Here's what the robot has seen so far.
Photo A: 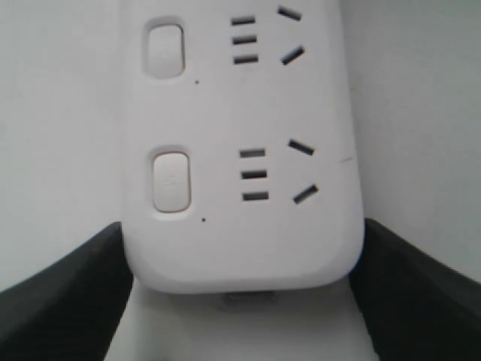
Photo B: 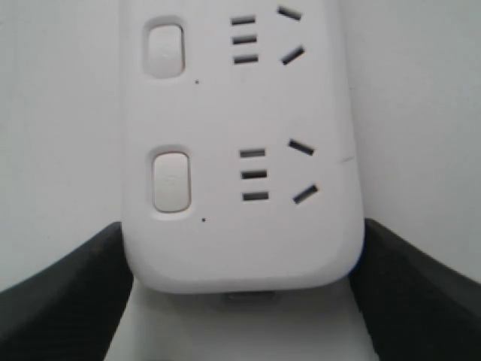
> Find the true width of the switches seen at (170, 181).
From the image, the width of the switches seen at (170, 181) is estimated at 1.1 centimetres.
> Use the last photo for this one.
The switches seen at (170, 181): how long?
In real life, the switches seen at (170, 181) is about 1.7 centimetres long.
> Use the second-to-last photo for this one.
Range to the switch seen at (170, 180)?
From the lens, the switch seen at (170, 180) is about 10.5 centimetres away.
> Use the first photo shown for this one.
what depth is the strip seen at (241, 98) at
The strip seen at (241, 98) has a depth from the camera of 10.6 centimetres.
